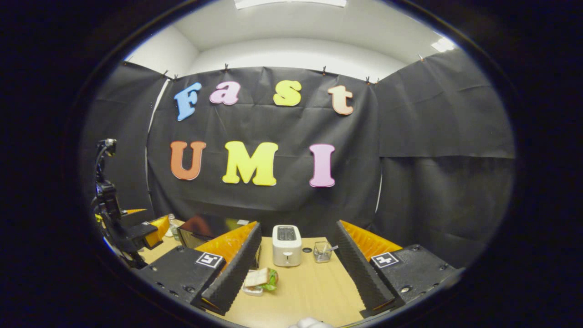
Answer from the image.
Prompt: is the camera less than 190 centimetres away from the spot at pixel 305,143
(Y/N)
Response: Y

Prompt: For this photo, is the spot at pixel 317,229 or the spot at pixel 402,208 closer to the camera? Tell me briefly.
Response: Looks like the spot at pixel 402,208.

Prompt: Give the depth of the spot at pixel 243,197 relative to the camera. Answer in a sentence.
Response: The camera is 90.5 centimetres from the spot at pixel 243,197.

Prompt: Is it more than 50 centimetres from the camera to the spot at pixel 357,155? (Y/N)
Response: Y

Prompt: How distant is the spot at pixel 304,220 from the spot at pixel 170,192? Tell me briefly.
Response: Looks like 108.2 centimetres.

